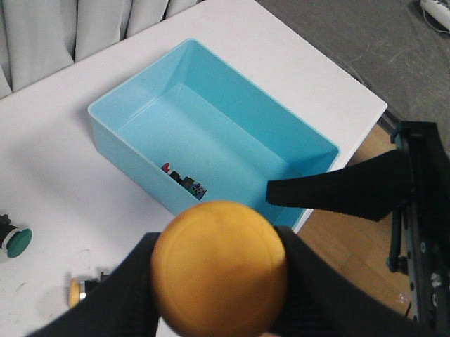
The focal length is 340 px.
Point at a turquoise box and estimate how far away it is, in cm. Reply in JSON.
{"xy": [190, 114], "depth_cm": 63.1}
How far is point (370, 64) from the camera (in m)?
0.96
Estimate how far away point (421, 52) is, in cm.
109.2
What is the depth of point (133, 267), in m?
0.09
